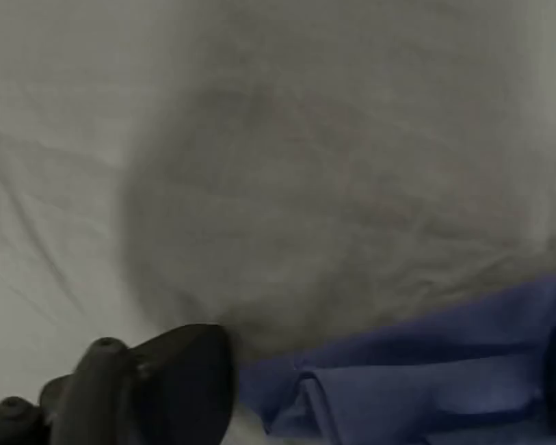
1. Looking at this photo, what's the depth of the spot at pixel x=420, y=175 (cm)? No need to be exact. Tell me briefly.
Approximately 10 cm.
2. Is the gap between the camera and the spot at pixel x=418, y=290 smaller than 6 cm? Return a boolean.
false
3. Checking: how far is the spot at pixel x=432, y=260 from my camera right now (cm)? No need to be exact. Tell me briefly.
Close to 10 cm.
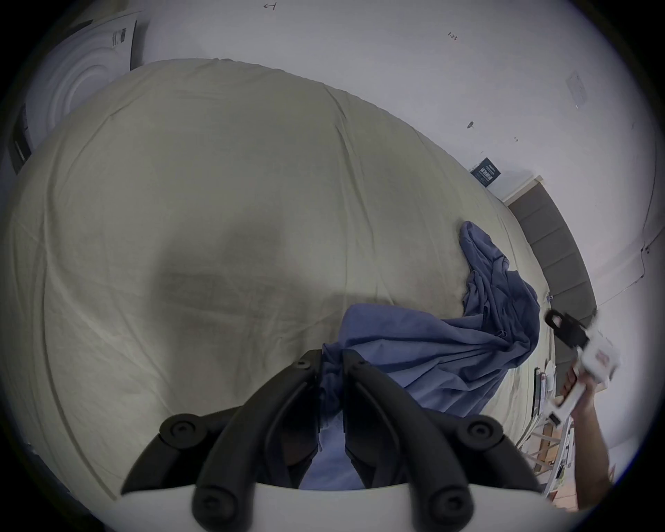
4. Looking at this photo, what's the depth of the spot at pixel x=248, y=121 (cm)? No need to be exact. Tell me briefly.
Approximately 23 cm.
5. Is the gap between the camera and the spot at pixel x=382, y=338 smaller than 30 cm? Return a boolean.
true
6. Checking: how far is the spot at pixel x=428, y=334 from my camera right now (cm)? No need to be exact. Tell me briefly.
Close to 17 cm.
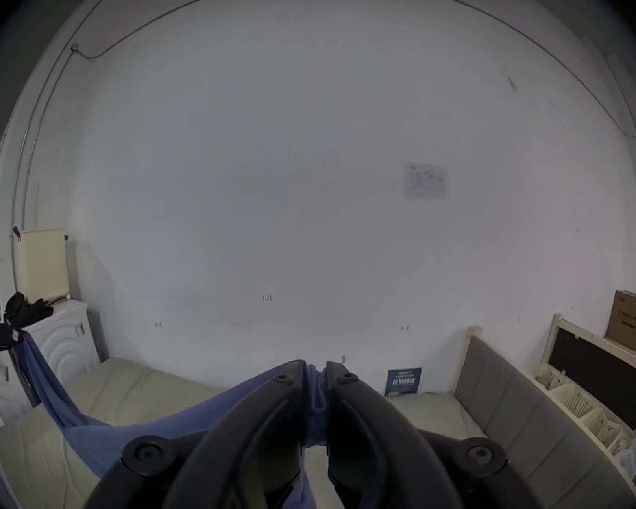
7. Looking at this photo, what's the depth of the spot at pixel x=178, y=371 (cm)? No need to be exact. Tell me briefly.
Approximately 98 cm.
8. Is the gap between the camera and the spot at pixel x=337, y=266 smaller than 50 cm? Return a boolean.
false
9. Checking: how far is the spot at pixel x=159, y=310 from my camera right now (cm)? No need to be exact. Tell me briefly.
Close to 96 cm.
